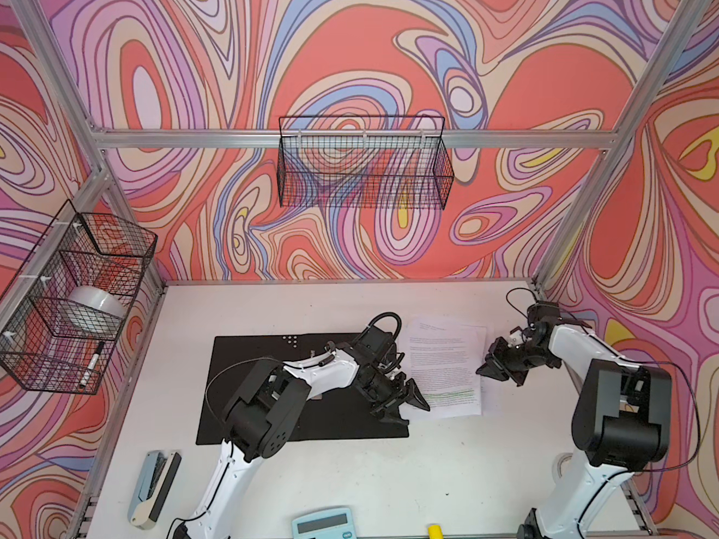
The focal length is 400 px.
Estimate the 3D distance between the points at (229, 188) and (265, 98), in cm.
24.8
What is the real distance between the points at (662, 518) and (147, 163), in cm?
138.7
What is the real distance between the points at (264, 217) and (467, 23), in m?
0.63
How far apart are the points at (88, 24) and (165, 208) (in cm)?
40.8
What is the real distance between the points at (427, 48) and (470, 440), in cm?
85.0
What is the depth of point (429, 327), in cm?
112.7
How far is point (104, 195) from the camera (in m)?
1.00
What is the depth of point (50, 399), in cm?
79.6
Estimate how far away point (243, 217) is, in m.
1.11
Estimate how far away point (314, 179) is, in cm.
103.8
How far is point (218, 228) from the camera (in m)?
1.13
